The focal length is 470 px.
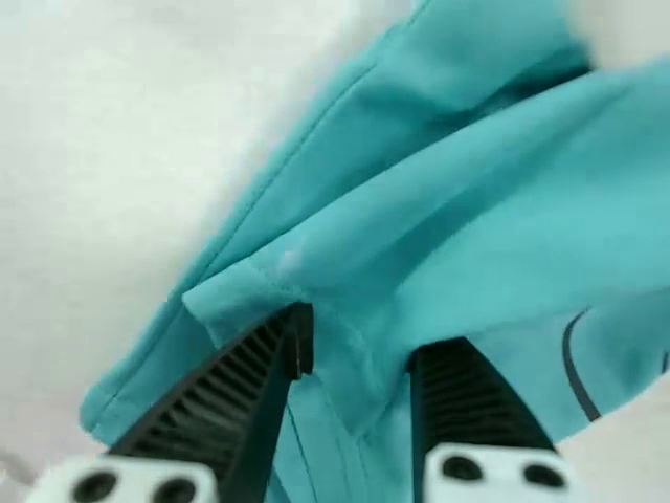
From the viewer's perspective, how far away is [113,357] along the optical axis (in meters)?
0.145

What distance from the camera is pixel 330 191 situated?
12.2 cm

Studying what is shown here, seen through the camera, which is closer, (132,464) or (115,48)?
(132,464)

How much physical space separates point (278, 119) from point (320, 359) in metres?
0.067

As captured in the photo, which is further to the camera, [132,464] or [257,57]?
[257,57]

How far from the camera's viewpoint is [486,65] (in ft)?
0.358

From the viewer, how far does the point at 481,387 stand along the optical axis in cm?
9.6

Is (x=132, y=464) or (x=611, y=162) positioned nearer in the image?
(x=132, y=464)

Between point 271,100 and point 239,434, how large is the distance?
0.252ft

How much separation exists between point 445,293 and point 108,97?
9.7 centimetres

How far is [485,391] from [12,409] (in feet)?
0.475

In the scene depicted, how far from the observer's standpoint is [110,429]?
0.444 ft

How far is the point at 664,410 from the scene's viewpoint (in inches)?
6.50

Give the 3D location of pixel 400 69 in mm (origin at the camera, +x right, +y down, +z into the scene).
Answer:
(15, -41, 107)

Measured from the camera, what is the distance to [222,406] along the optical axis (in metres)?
0.091

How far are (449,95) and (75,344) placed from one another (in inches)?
4.98

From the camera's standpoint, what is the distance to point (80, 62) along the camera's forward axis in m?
0.112

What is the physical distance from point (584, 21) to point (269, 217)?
0.292ft

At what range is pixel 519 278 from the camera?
122 millimetres

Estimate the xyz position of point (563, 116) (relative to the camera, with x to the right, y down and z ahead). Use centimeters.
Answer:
(5.4, -3.2, 11.2)

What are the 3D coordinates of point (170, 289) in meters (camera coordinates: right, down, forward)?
(-0.047, 0.011, 0.136)
